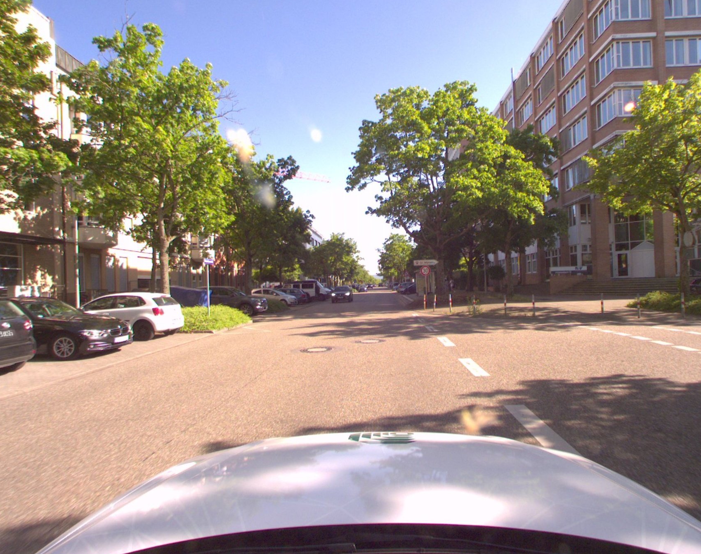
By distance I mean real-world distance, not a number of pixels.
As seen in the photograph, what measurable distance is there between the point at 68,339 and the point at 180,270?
97.5ft

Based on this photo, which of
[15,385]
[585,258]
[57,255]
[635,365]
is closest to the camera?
[635,365]

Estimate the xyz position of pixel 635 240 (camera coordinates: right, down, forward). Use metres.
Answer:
(23.56, -2.99, 31.49)

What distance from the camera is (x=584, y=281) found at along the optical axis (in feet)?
95.8

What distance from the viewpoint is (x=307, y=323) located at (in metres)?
16.2

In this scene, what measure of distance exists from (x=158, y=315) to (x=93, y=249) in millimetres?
16882

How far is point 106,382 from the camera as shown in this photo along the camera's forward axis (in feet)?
23.8

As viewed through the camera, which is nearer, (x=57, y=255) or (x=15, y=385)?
(x=15, y=385)

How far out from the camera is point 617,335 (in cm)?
933

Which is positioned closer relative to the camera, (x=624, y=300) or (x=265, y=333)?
(x=265, y=333)

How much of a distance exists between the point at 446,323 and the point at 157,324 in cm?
949

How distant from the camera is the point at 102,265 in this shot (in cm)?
2755

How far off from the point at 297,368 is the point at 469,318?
10757 millimetres

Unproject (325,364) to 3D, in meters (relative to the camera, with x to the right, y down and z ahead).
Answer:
(-0.44, 1.63, 7.62)

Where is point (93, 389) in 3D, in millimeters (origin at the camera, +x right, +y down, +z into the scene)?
(-4127, 1790, 6740)

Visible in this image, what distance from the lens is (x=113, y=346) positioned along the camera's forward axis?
1017cm

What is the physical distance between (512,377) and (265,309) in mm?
18181

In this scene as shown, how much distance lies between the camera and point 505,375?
6037 mm

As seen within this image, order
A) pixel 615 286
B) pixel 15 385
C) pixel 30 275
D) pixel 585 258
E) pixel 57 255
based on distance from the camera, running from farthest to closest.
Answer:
pixel 585 258 → pixel 615 286 → pixel 57 255 → pixel 30 275 → pixel 15 385

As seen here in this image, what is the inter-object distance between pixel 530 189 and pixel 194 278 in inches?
1278

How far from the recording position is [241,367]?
7.74m

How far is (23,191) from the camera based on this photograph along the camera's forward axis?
13.0m

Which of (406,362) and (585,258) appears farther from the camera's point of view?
(585,258)
